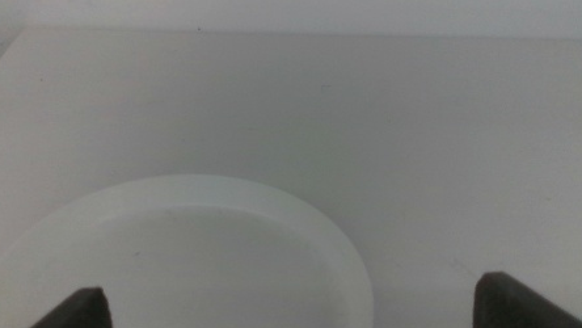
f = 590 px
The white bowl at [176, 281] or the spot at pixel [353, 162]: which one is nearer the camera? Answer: The white bowl at [176, 281].
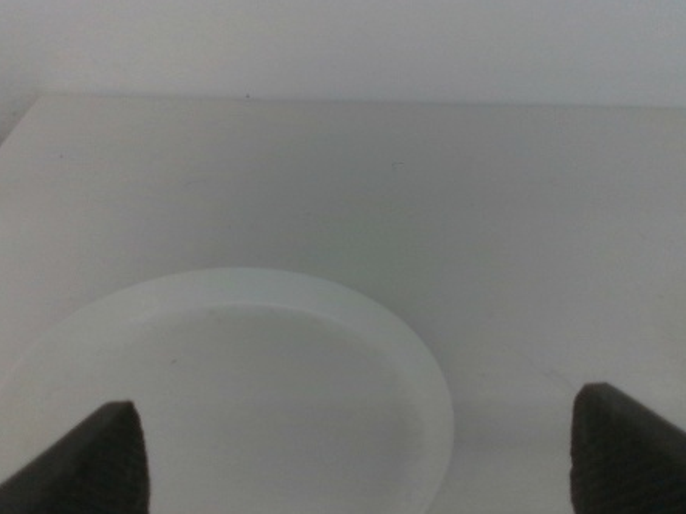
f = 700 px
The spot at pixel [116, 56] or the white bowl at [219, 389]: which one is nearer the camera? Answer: The white bowl at [219, 389].
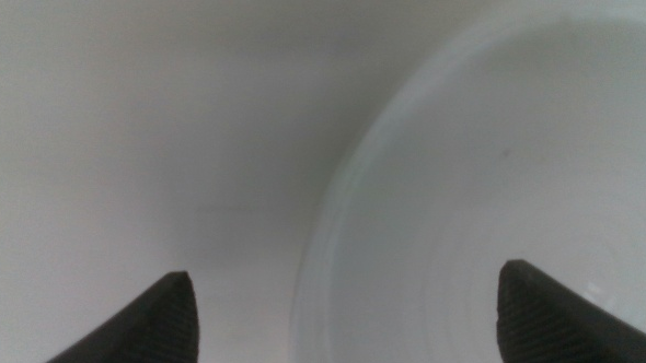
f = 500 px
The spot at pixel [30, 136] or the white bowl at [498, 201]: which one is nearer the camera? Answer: The spot at pixel [30, 136].
